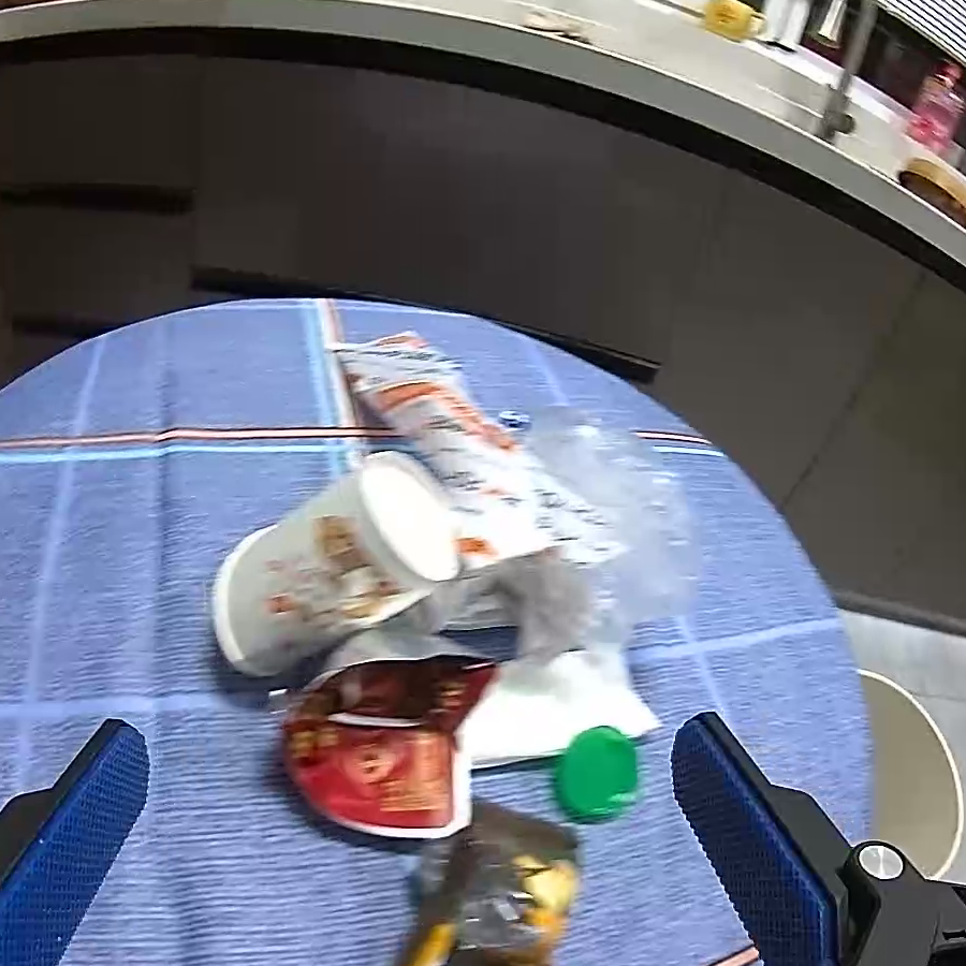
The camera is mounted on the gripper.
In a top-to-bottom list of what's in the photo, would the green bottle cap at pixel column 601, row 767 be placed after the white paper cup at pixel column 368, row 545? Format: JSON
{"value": "yes"}

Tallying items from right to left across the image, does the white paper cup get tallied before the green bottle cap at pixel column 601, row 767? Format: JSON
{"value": "no"}

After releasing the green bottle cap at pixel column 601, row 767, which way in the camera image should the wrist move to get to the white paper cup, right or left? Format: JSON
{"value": "left"}

